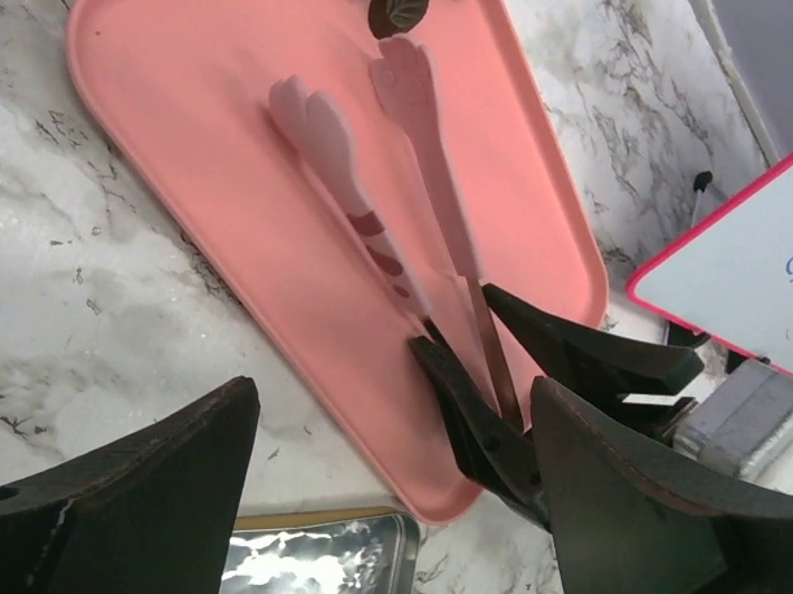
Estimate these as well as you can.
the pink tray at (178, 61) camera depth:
21.8 cm
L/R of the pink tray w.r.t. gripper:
Left
